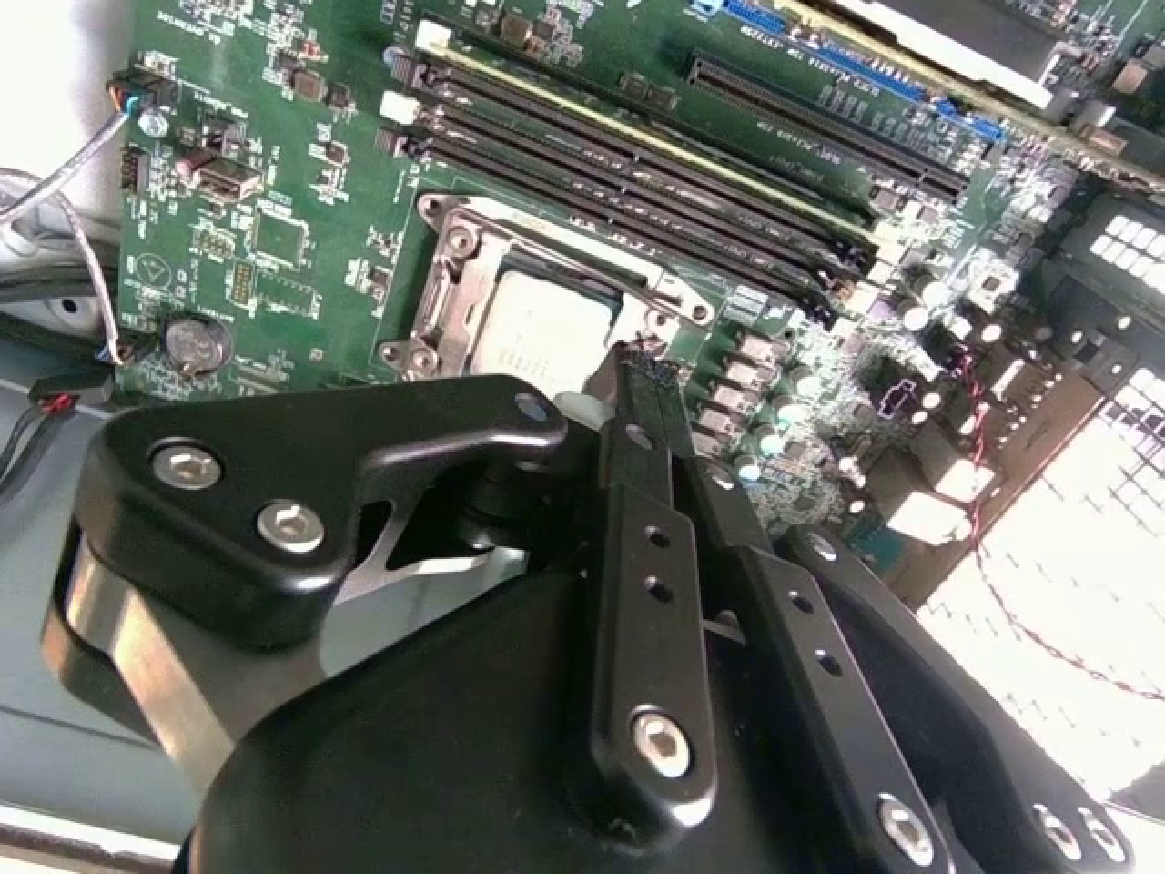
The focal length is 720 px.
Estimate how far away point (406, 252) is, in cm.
23.9
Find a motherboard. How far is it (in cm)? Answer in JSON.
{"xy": [794, 199], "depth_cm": 21.8}
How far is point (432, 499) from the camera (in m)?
0.109
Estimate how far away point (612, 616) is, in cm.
7.6
